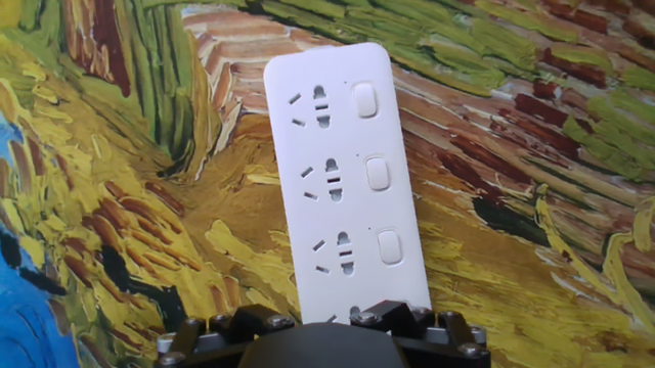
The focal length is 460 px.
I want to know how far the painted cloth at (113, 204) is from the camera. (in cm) Roughly 27.6 centimetres from the viewpoint.
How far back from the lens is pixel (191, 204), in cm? Maybe 27.8 centimetres.
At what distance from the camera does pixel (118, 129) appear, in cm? The depth is 27.6 centimetres.
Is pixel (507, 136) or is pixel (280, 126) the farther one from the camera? Probably pixel (507, 136).
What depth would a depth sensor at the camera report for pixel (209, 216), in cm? Looks like 27.9 centimetres.
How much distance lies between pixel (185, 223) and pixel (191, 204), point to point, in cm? 1.2 centimetres or so.
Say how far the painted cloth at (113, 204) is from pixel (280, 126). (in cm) ~11.3 centimetres
